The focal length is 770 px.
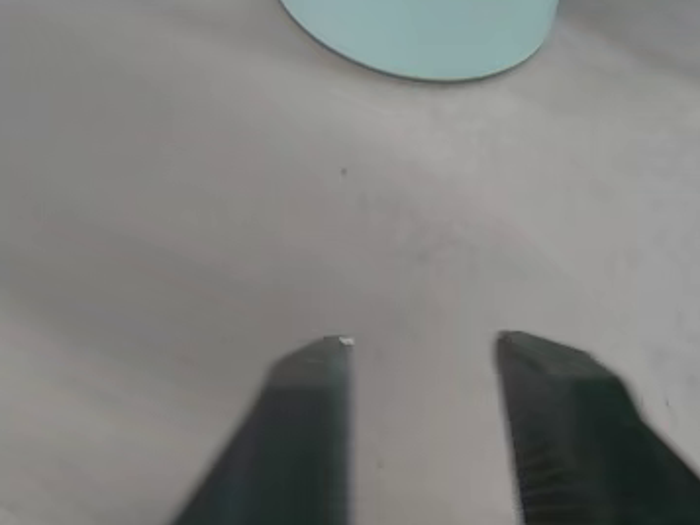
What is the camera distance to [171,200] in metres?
0.16

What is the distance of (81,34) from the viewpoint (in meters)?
0.18

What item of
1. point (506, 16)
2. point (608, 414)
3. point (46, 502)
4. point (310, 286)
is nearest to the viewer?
point (608, 414)

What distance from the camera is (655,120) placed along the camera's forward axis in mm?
200

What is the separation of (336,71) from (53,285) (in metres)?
0.09

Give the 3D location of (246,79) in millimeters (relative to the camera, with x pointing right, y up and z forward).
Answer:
(-24, 43, 185)

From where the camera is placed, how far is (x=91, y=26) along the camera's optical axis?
18.6 centimetres

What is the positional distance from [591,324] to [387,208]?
5.0cm

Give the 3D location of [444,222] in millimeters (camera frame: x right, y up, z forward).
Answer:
(21, 9, 169)

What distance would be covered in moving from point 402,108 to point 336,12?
2.8 cm

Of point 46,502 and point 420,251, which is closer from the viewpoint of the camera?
point 46,502

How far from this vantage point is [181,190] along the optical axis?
0.16m

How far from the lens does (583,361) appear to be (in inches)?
3.26

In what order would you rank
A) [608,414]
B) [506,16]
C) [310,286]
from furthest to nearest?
[506,16]
[310,286]
[608,414]

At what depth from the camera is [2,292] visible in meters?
0.14

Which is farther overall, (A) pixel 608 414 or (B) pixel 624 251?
(B) pixel 624 251

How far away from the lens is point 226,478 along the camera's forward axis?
69 mm

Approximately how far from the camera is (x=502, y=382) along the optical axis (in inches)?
3.64

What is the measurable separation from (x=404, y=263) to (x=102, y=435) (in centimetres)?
6.8

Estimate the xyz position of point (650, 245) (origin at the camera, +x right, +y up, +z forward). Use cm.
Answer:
(6.9, 0.4, 17.4)

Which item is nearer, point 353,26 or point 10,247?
point 10,247

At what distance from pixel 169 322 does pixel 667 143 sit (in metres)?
0.13

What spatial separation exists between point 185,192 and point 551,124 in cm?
9.3
